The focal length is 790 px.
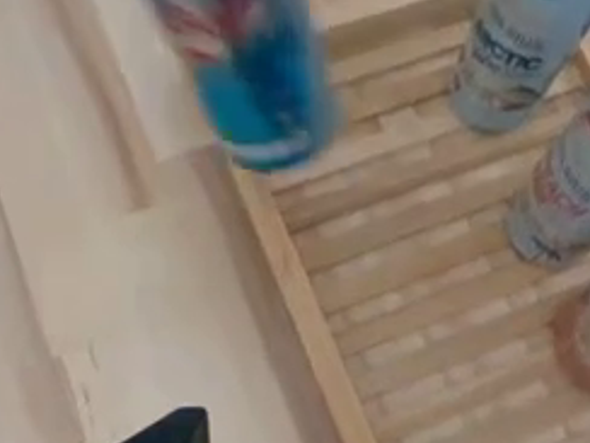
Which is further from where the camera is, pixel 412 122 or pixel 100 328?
pixel 412 122

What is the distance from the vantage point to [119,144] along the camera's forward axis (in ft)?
1.608

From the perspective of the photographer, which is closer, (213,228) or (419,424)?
(419,424)

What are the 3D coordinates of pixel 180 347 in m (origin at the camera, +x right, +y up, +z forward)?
(-0.064, -0.072, 0.447)

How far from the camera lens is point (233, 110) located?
30.6 cm

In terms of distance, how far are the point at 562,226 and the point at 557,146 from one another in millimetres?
45

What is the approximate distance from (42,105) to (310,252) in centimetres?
18.7

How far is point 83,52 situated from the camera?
1.678 feet

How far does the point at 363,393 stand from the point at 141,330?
0.131m

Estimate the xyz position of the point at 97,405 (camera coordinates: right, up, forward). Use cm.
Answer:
(-10.8, -10.2, 43.3)

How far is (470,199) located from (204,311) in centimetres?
17.6

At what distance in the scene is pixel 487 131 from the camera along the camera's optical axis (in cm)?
49.8

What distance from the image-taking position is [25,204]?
47.4 centimetres

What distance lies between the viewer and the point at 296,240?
0.471 meters

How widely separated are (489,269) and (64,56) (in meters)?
0.293

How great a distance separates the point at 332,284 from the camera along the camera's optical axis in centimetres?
46.2

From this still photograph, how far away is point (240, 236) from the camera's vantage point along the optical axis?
1.551 feet

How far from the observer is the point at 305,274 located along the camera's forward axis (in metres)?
0.449

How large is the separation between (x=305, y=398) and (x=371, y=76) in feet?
0.687

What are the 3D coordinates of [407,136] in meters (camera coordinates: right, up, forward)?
(0.071, 0.052, 0.499)
